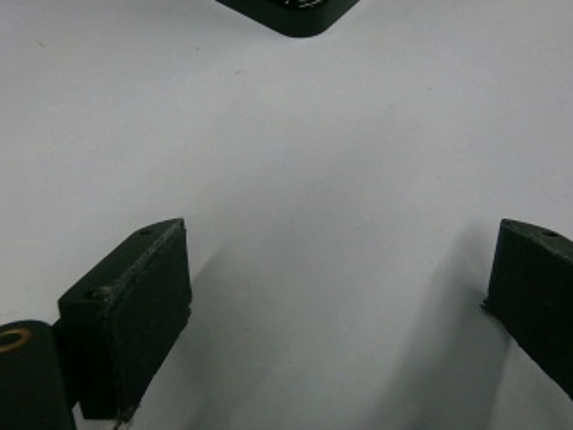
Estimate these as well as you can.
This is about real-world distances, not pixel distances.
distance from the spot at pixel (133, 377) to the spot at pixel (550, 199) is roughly 0.116 m
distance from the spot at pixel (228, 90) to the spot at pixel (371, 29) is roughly 0.063 m
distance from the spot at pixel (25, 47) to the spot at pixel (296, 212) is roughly 0.135 m
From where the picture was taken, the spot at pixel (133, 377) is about 0.068 m away.
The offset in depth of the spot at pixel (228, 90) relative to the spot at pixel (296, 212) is 0.034 m.
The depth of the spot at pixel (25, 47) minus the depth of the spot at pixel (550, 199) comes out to 0.051 m.
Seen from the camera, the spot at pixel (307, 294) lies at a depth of 0.110 m.
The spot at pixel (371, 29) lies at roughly 0.155 m from the camera.
